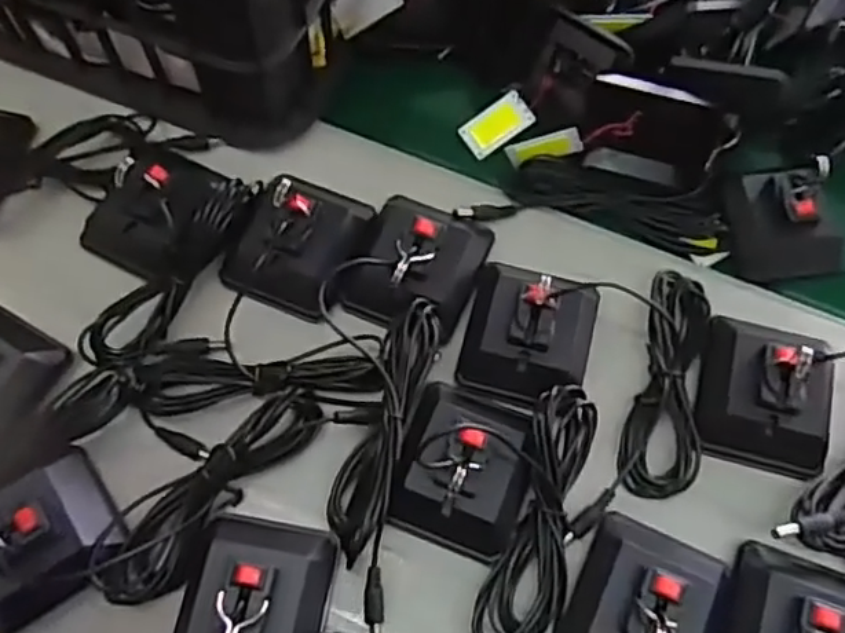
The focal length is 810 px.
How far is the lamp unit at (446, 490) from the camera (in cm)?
40.3
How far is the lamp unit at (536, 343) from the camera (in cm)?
42.9
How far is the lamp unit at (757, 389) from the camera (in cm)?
42.0
